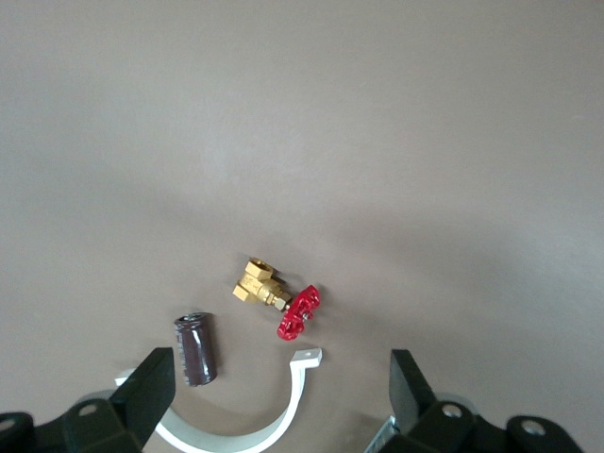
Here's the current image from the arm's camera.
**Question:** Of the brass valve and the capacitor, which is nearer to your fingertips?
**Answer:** the brass valve

